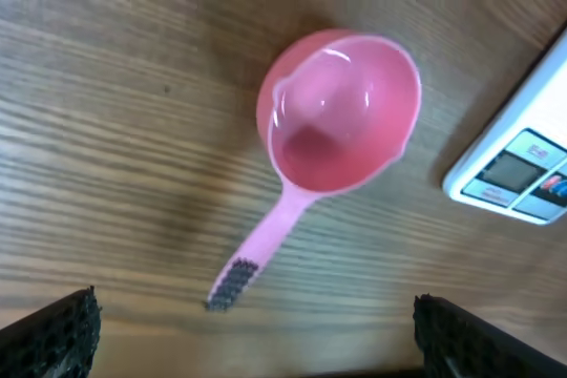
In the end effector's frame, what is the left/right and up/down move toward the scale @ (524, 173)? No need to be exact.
Right 18 centimetres; down 2 centimetres.

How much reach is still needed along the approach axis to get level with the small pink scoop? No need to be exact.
11 centimetres.

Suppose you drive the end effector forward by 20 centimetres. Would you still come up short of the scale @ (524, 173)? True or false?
False.

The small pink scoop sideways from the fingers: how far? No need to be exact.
Right 4 centimetres.

